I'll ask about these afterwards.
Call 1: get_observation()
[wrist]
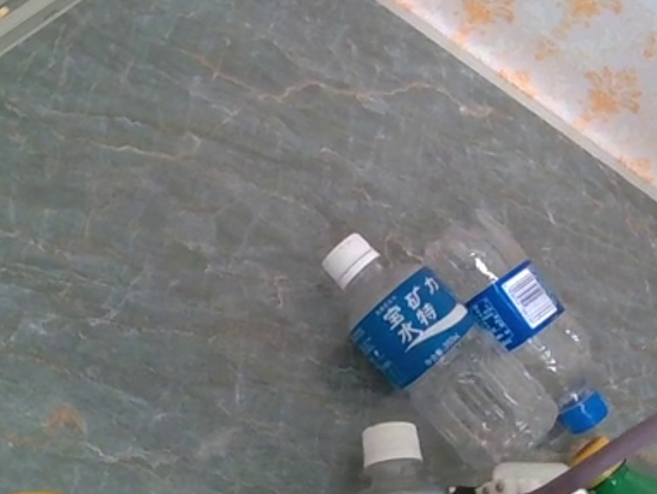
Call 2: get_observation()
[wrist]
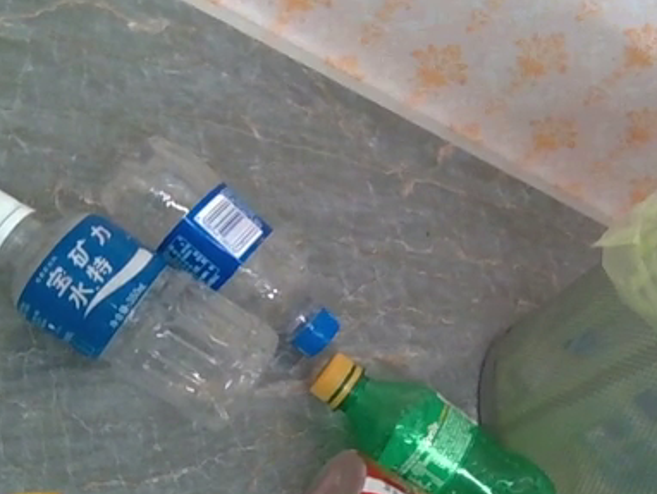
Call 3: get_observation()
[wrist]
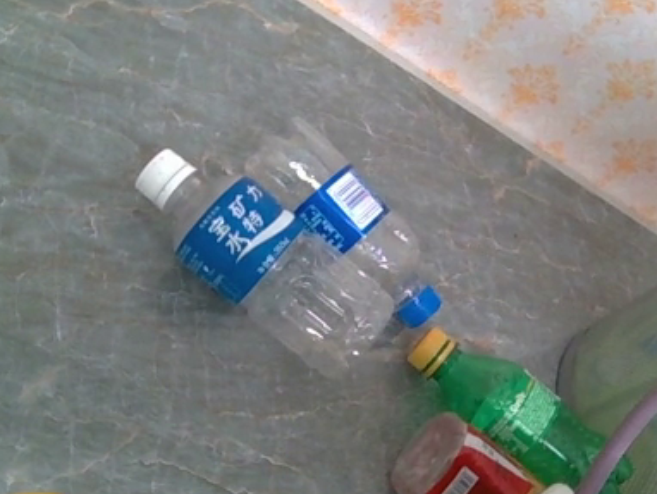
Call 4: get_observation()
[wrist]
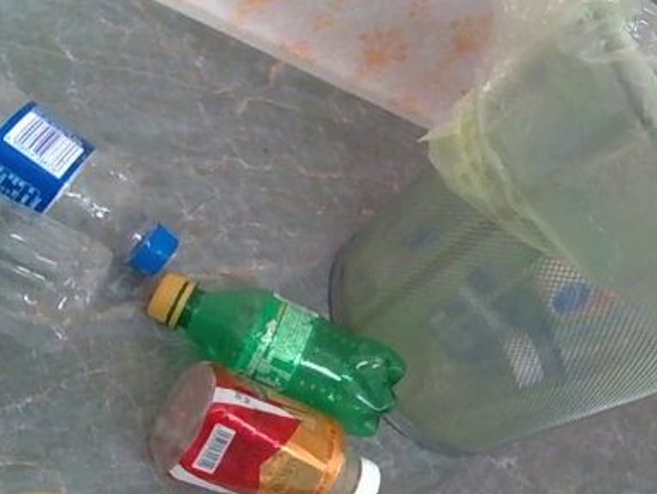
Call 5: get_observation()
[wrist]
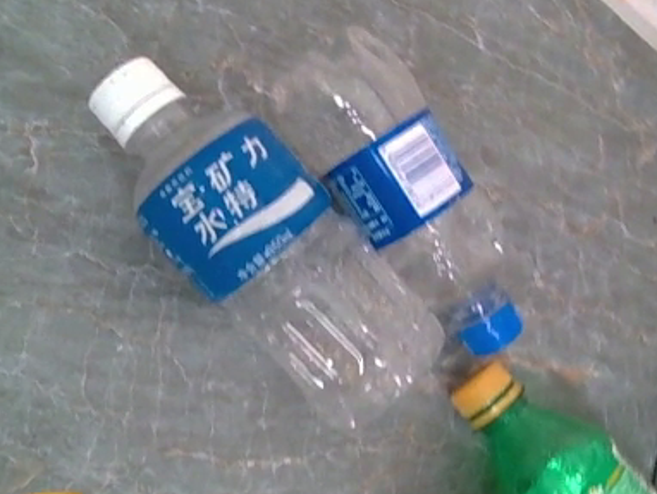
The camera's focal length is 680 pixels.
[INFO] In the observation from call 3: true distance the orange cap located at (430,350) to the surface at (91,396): 8.0 in
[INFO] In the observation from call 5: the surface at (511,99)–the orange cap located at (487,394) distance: 7.2 in
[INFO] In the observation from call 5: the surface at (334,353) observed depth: 10.0 in
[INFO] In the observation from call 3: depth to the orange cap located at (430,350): 17.1 in
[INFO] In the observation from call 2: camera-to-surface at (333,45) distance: 24.4 in
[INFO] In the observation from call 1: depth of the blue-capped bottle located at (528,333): 16.1 in
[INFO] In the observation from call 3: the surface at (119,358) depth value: 14.5 in
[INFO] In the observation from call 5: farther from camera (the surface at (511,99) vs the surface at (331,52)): The surface at (511,99)
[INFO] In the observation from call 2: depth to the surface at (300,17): 23.8 in
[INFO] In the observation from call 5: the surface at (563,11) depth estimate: 16.9 in
